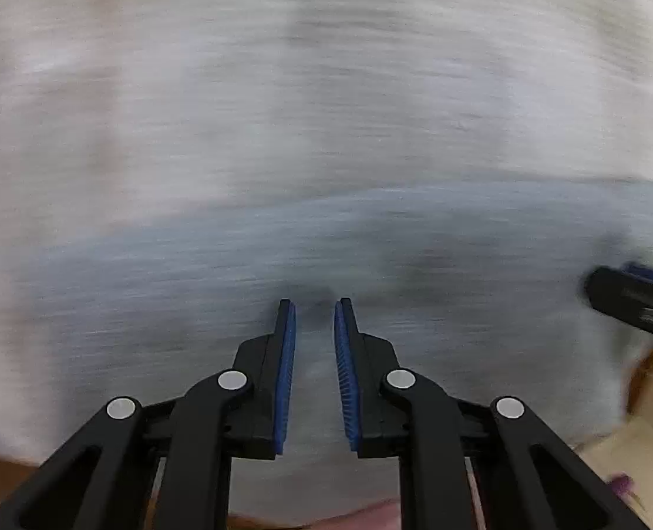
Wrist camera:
[request] I need the depth offset of the point at (429,253) relative to the point at (253,48), please. In cm, please.
[reply] 3.7
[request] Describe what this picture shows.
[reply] A black two-fingered gripper with blue inner pads is held open over blurred grey and off-white fabric, with another dark object poking in from the right edge.
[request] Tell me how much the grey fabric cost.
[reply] I can't tell its price from a photo.
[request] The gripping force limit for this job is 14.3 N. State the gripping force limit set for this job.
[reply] 14.3 N
